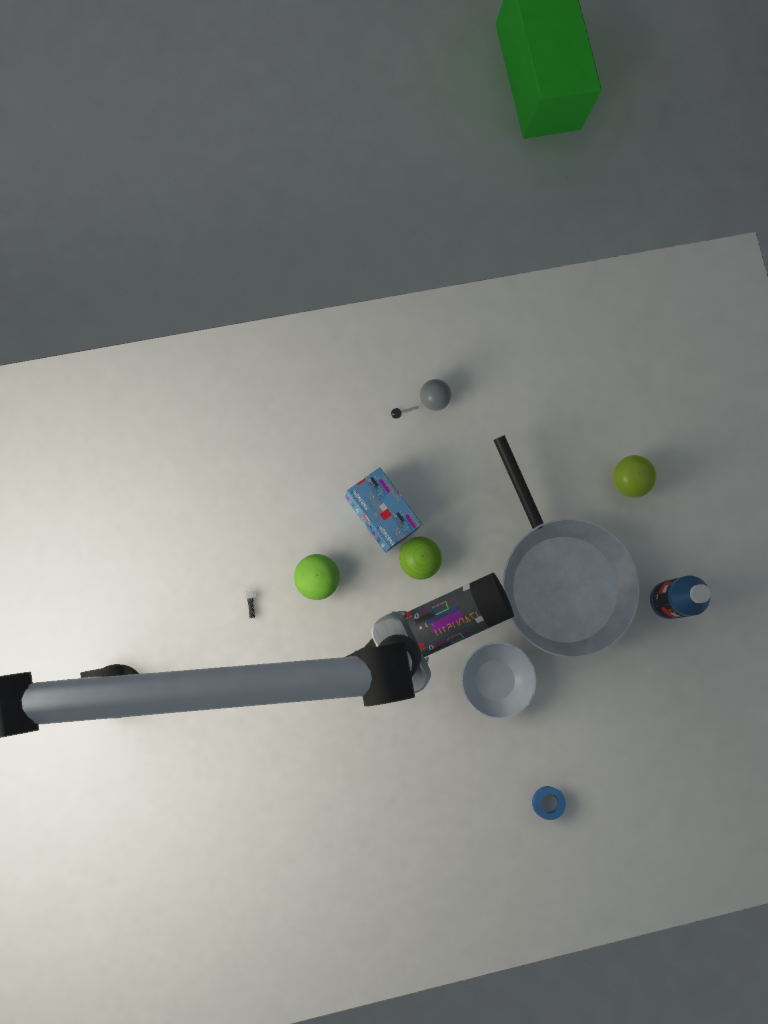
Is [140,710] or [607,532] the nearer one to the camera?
[140,710]

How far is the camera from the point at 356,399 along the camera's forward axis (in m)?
1.926

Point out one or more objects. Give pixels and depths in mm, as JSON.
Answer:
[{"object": "pan", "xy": [567, 579], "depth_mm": 1906}, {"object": "box", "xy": [382, 509], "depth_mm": 1822}]

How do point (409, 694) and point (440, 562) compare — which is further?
point (440, 562)

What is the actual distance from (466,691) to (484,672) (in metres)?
0.052

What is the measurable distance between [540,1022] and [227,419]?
1.590m

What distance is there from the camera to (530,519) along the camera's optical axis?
187.7 centimetres

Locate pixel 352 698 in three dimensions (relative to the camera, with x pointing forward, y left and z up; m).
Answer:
(1.848, 0.054, -0.318)

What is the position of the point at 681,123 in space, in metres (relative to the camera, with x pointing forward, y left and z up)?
(2.856, -0.783, 1.023)

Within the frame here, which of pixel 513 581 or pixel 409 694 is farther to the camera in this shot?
pixel 513 581

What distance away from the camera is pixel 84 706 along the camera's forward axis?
1.328 meters

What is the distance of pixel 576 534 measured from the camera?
6.267ft

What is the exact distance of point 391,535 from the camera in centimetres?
181.6

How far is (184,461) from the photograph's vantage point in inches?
74.14

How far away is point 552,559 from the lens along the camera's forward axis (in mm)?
1909

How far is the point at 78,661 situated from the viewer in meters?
1.818

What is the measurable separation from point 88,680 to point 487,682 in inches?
29.89

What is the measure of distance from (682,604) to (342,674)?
0.687m
